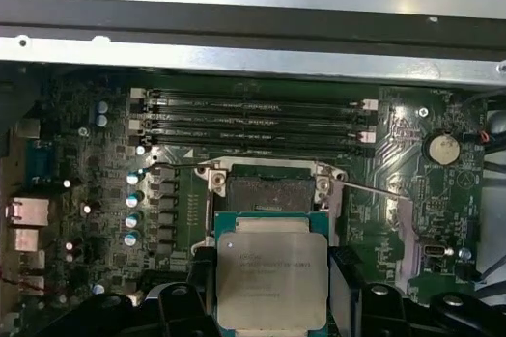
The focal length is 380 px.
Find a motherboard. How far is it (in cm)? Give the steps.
Position in the image: (139, 155)
Opposite edges: (23, 189), (480, 189)
Apparent span = 480 - 23 = 457 px
Actual span ≈ 30.5 cm
Distance from the camera = focal length · actual span / apparent span = 380 · 30.5 / 457 = 25.4 cm
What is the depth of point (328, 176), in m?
0.26
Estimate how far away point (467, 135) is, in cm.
25.4
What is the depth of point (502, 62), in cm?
10.7
